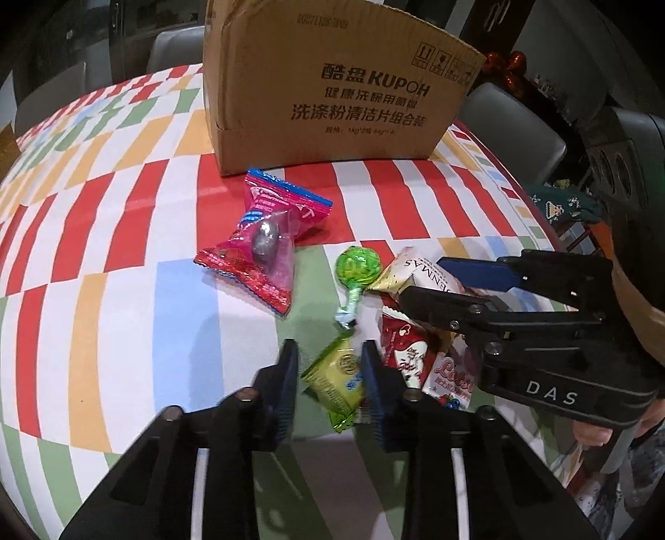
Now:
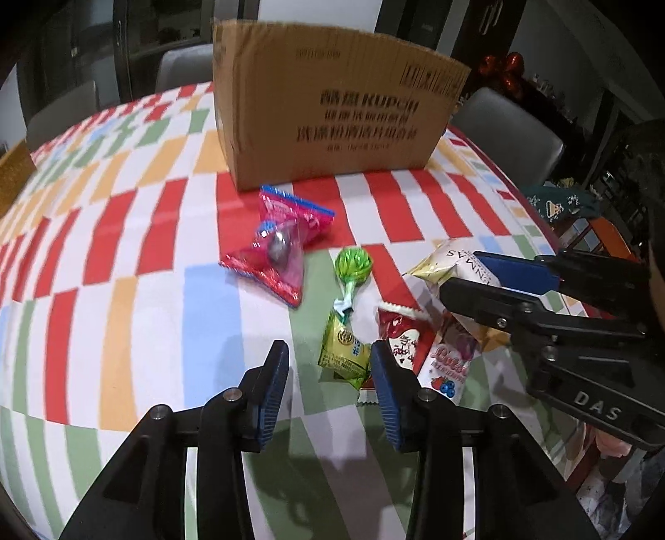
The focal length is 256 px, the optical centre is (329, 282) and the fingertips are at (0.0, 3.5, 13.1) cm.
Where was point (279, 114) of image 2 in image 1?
[273, 87]
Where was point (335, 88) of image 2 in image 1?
[339, 63]
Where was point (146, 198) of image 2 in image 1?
[122, 183]
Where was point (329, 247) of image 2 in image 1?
[324, 243]
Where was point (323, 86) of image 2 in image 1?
[326, 59]
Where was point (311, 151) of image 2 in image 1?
[307, 132]
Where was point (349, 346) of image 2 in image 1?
[349, 376]
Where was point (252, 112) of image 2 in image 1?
[241, 83]
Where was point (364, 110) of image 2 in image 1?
[370, 90]
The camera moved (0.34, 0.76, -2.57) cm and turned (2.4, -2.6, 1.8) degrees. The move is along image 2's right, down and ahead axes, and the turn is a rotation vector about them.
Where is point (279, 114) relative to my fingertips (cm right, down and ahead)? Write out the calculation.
Same point in image 1: (273, 87)
Lens distortion: too large to triangulate
Estimated depth: about 15.7 cm
Right of the camera: about -3.7 cm
Down from the camera: about -12.5 cm
Offset = (right, down, depth) - fingertips = (-3.7, -12.5, 15.7) - (0.0, 3.5, 13.1) = (-3.7, -16.0, 2.6) cm
Is that point where the fingertips would close? no
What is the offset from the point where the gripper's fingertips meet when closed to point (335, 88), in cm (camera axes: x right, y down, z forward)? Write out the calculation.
Same point in image 1: (339, 63)
Lens distortion: too large to triangulate
Estimated depth: about 15.3 cm
Right of the camera: about 0.4 cm
Down from the camera: about -14.7 cm
Offset = (right, down, depth) - fingertips = (0.4, -14.7, 15.3) - (0.0, 3.5, 13.1) = (0.4, -18.2, 2.2) cm
Is that point where the fingertips would close? no
